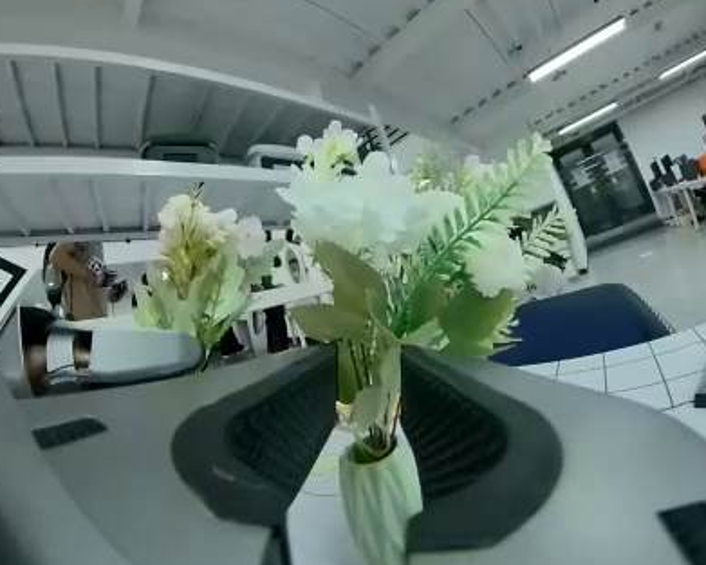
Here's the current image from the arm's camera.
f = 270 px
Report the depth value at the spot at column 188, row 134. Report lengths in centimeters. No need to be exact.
approx. 86 centimeters
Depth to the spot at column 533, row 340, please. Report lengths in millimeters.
approx. 525 millimeters
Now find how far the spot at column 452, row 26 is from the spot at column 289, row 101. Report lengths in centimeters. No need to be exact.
approx. 198 centimeters
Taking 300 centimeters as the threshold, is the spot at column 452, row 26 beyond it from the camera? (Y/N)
N
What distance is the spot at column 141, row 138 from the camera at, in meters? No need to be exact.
approx. 1.01 meters
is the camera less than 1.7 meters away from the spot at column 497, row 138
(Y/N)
N
